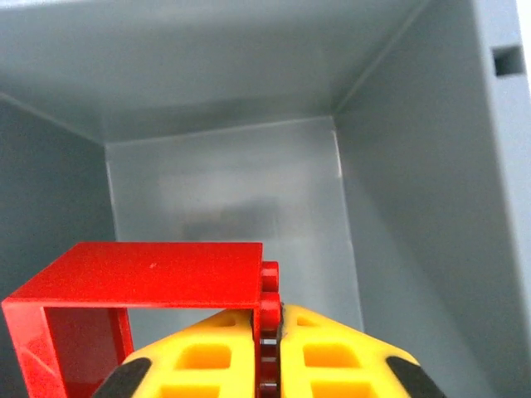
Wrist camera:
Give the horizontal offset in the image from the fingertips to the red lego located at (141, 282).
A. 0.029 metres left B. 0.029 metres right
A. 0.029 metres left
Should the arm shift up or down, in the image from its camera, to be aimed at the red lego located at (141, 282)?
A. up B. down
A. up
